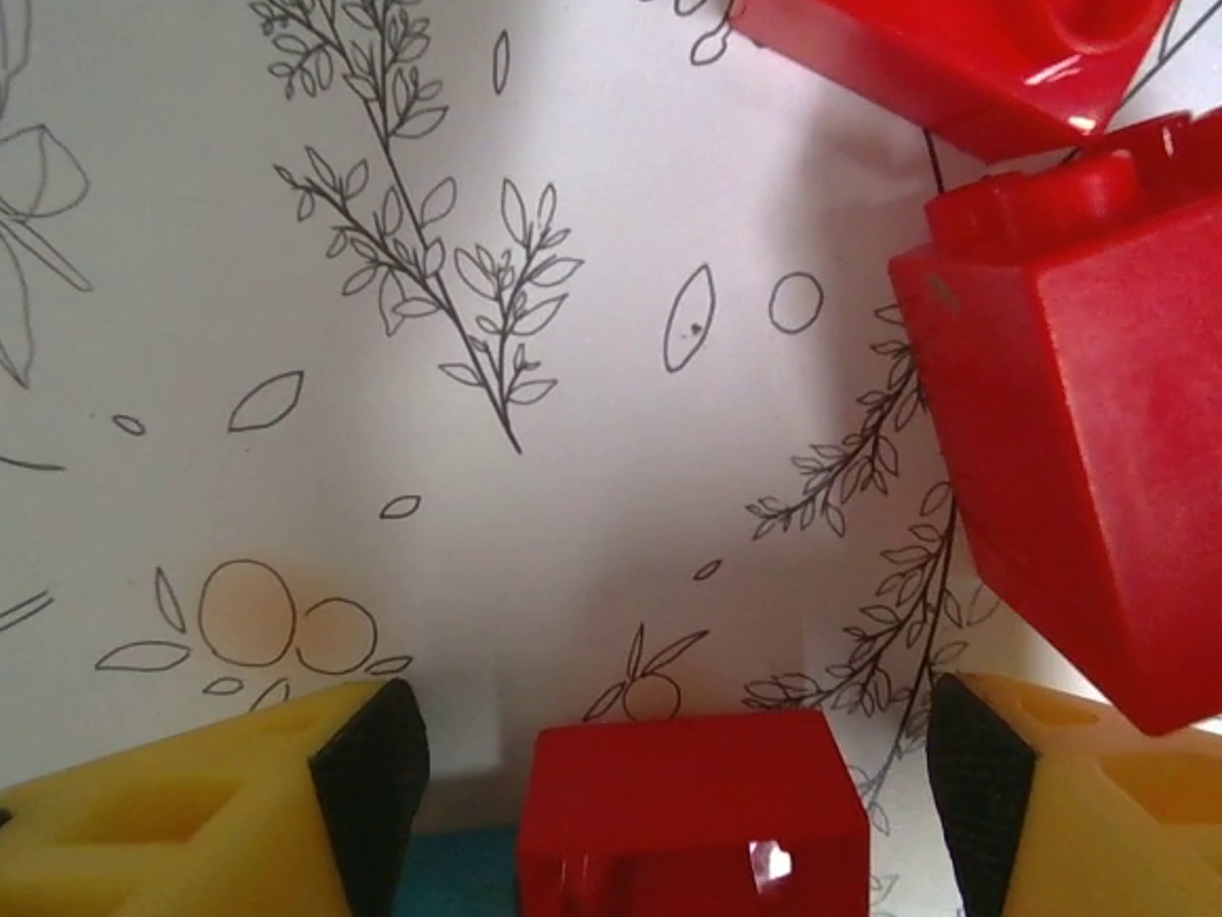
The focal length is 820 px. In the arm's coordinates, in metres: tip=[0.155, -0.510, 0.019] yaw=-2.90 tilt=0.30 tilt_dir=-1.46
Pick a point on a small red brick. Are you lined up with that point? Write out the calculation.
Small red brick: at (692, 823)
Going straight down, the gripper lands at: (671, 712)
Gap right in the image ≈ 0.000 m
Gap up in the image ≈ -0.002 m
Image right, in the arm's axes = (cos(yaw), sin(yaw)) = (cos(-2.90), sin(-2.90)) = (-0.971, -0.239)
Image up, in the arm's axes = (-sin(yaw), cos(yaw)) = (0.239, -0.971)
Move = gap right × image right + gap up × image up = 0.000 × (-0.971, -0.239) + (-0.002) × (0.239, -0.971) = (0.000, 0.002) m
Goal = tip + move = (0.155, -0.510) + (0.000, 0.002) = (0.155, -0.508) m
Distance to move = √(0.000² + 0.002²) = 0.002 m
Lined up (within 0.02 m)? 0.002 < 0.02, so yes
